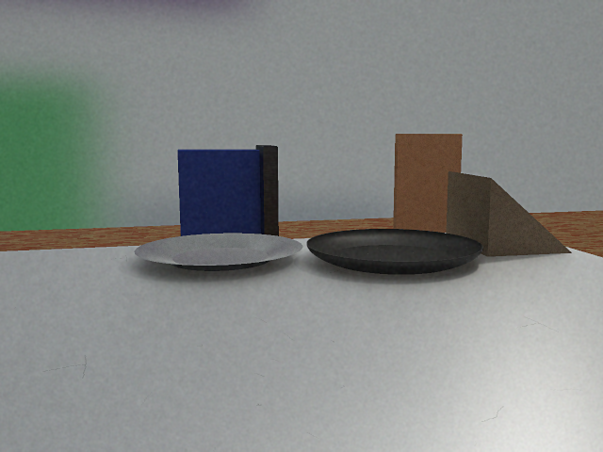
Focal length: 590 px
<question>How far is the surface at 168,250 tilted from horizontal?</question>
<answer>about 19°</answer>
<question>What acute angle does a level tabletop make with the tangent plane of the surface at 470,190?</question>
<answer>about 90°</answer>
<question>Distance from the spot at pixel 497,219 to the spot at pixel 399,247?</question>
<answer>about 14 cm</answer>
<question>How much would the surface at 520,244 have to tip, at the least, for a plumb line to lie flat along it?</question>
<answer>about 0°</answer>
